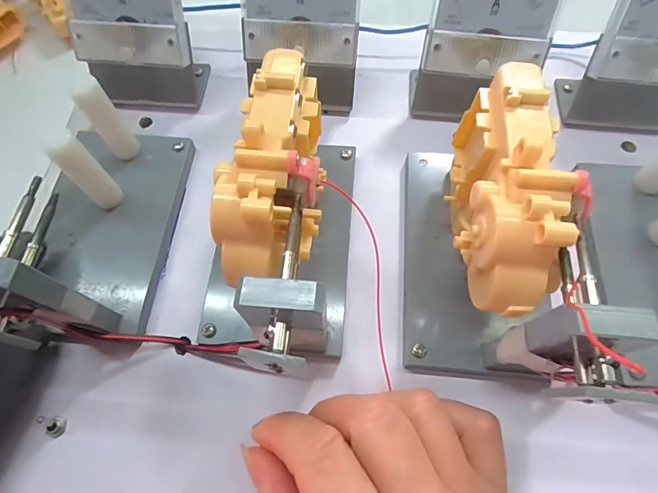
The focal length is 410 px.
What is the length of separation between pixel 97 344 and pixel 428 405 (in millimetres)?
159

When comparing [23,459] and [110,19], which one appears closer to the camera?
[23,459]

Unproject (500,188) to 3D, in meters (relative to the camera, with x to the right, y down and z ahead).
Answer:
(0.063, -0.021, 0.150)

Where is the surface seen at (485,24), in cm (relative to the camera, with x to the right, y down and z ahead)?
(8.4, -11.9, 21.9)

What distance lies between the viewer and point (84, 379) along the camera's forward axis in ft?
0.63

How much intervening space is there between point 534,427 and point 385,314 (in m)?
0.08

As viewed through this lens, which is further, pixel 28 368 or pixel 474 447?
pixel 28 368

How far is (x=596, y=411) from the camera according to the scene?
0.19m

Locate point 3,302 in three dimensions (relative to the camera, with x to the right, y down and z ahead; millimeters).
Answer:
(-114, 20, 140)

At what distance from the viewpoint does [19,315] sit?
14.4cm

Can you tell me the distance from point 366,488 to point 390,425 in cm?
2.1

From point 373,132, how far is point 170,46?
0.13 meters

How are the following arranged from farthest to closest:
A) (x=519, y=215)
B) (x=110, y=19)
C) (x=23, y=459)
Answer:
(x=110, y=19) > (x=23, y=459) > (x=519, y=215)

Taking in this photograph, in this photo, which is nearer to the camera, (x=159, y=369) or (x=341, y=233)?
(x=159, y=369)

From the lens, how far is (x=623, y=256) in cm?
20.9

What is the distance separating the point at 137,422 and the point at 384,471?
11.6 centimetres

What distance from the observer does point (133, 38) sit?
0.746 ft

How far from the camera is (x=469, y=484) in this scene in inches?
5.75

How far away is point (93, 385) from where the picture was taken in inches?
7.53

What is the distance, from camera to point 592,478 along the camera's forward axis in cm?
17.8

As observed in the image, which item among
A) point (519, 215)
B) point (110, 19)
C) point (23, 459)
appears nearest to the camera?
point (519, 215)

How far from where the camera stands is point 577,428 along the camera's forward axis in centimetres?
18.5

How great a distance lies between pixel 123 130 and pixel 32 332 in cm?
11.2
